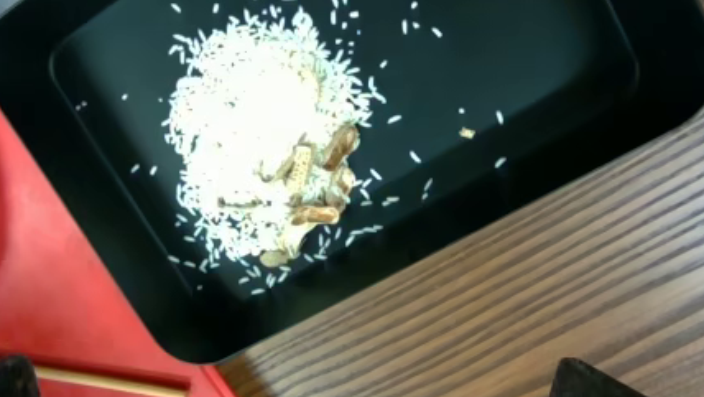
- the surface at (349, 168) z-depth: 267 millimeters.
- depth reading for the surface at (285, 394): 302 millimeters.
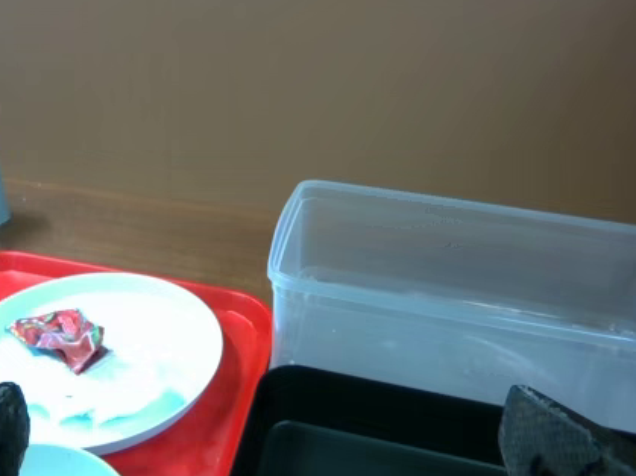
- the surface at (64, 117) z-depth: 600 millimeters.
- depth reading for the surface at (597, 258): 449 millimeters.
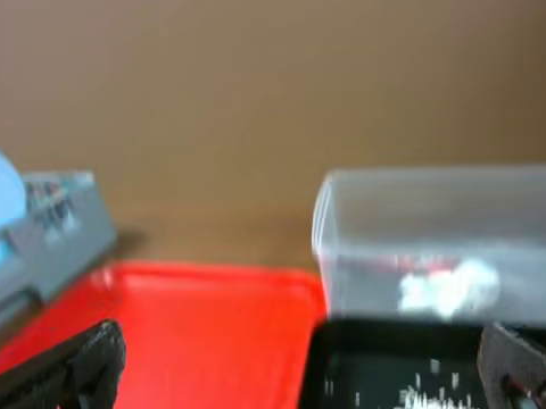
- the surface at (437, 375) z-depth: 289 millimeters.
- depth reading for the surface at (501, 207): 410 millimeters.
